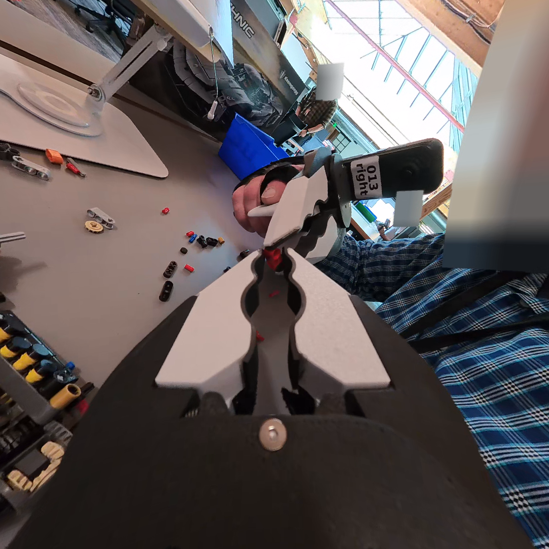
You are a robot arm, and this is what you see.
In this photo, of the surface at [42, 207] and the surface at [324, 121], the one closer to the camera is the surface at [42, 207].
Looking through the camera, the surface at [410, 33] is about 4.25 m away.
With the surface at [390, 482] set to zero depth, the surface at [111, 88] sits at 0.27 m.
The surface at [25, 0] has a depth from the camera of 2.06 m.
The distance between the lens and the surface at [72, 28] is 2.34 m.
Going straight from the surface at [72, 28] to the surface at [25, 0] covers 0.33 m.
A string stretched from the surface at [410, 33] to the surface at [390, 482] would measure 6.63 m.
